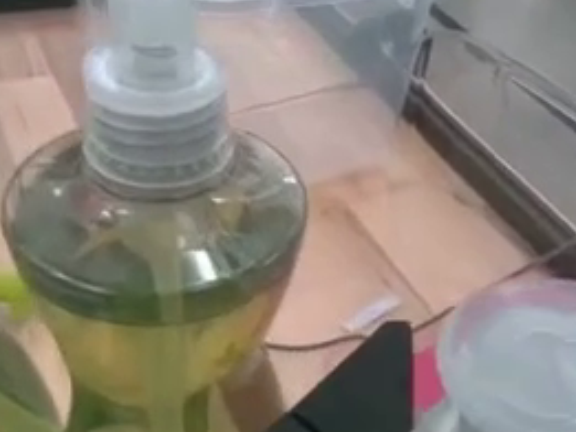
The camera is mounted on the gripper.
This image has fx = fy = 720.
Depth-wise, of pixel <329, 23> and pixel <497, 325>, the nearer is pixel <497, 325>.
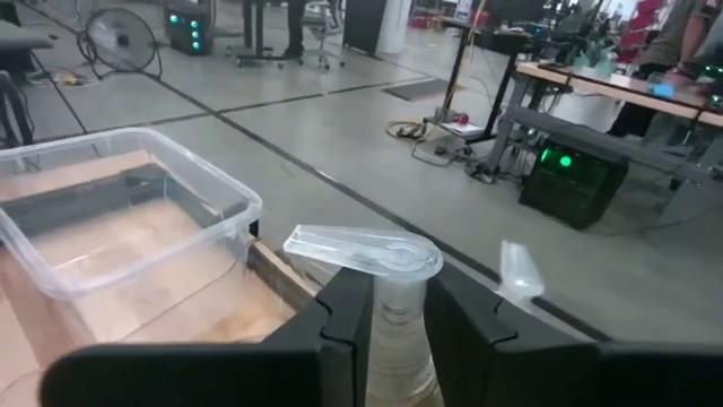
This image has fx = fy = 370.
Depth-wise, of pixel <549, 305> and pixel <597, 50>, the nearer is pixel <549, 305>.
